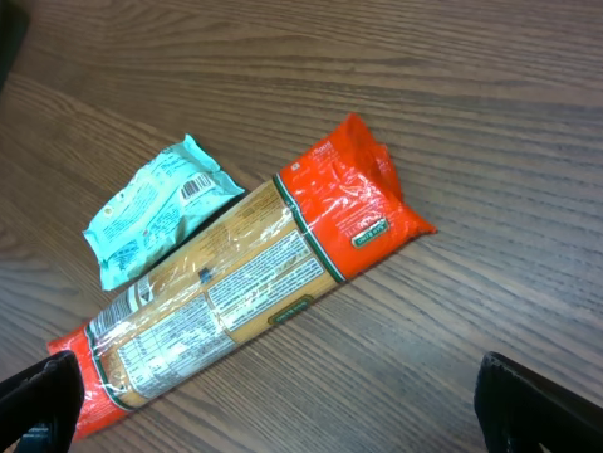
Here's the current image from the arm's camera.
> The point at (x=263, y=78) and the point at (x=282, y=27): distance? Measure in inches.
2
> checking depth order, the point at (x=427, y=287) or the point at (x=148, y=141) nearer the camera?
point at (x=427, y=287)
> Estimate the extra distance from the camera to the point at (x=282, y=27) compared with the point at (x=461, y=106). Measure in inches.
3
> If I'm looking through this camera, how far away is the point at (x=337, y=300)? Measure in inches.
11
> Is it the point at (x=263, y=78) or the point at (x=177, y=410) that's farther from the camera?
point at (x=263, y=78)
